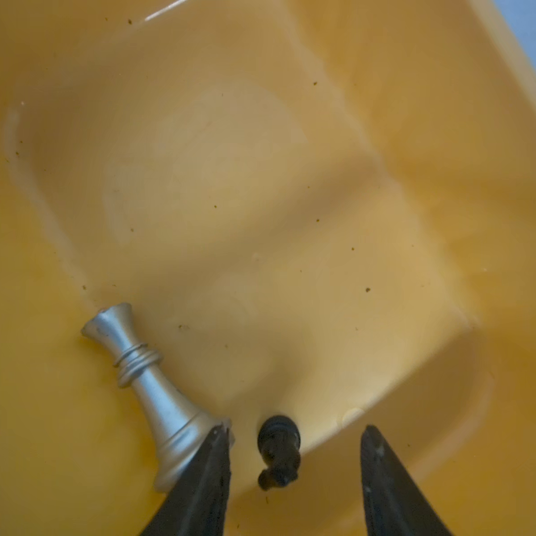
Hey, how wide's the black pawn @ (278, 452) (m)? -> 0.015 meters
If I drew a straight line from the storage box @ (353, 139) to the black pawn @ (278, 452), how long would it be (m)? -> 0.120 meters
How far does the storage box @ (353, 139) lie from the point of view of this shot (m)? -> 0.129 meters
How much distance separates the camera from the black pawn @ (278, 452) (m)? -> 0.110 meters
